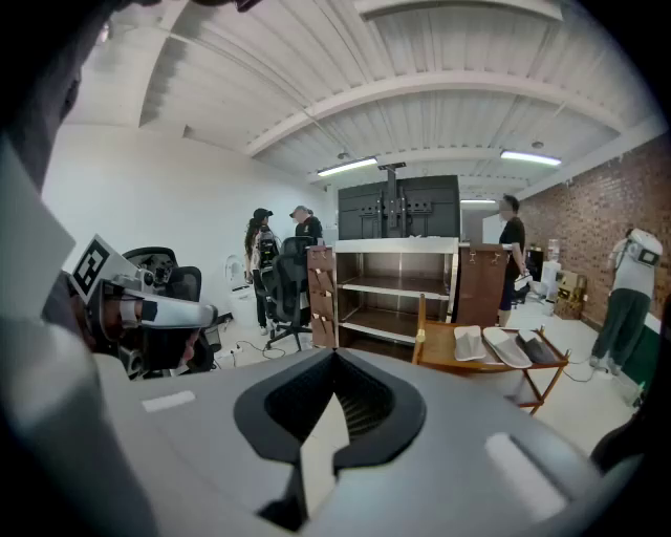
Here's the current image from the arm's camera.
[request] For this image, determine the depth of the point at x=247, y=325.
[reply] 193.2 cm
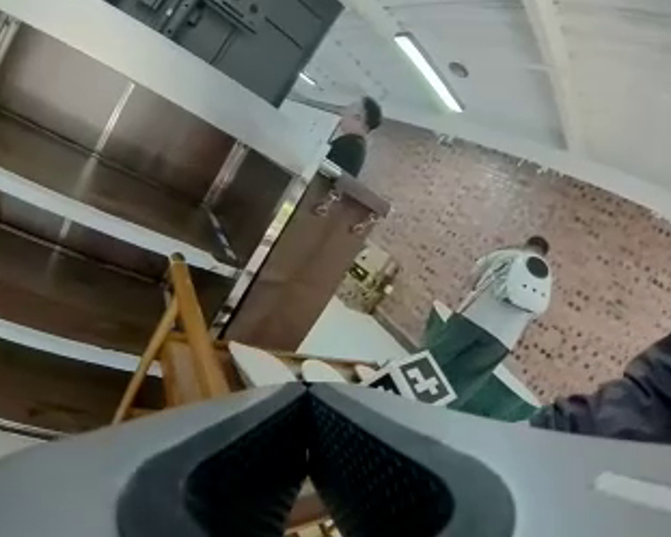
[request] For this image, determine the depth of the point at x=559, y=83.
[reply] 205.3 cm
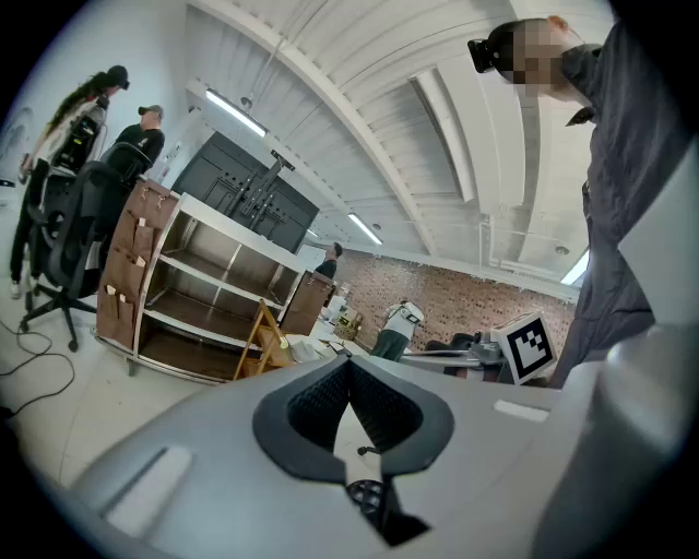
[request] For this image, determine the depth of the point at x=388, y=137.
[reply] 165.6 cm
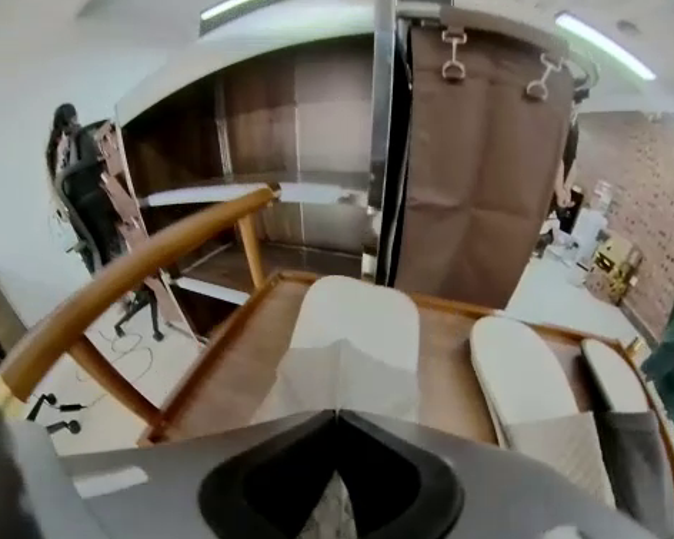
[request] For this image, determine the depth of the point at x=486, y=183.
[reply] 28.0 cm
